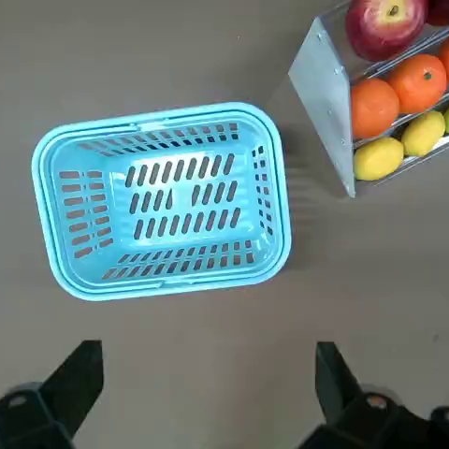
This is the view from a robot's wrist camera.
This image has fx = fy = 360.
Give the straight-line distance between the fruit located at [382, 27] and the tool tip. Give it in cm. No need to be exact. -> About 36 centimetres from the fruit located at [382, 27].
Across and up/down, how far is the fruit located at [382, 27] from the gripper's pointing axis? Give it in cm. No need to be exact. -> Move 16 centimetres to the right and 23 centimetres up.
